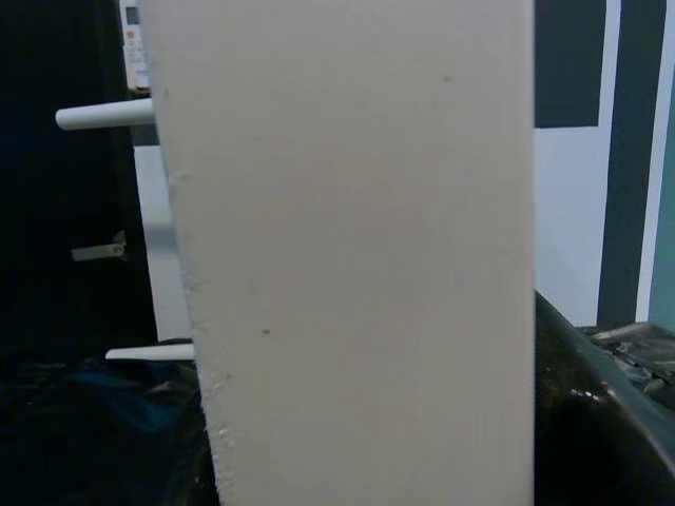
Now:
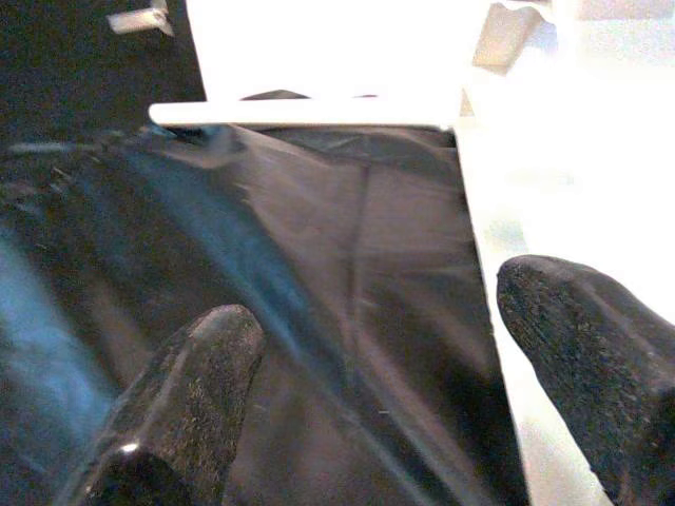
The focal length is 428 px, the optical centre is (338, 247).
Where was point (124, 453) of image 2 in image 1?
out of view
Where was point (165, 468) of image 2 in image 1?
on the gripper
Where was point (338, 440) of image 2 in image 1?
out of view
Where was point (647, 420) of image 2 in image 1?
on the gripper
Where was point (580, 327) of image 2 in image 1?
on the gripper
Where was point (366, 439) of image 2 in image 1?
out of view
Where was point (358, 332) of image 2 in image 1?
out of view
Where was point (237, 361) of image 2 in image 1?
on the gripper
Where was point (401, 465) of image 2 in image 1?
out of view
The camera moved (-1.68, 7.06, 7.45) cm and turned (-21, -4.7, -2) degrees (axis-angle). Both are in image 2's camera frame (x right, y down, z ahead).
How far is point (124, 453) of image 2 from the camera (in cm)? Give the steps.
Match in image 1: out of view, so can't triangulate
Estimated depth ≈ 5.5 cm
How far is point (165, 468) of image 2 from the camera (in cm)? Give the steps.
Match in image 1: it moves with the camera, so can't triangulate
Estimated depth ≈ 5.8 cm
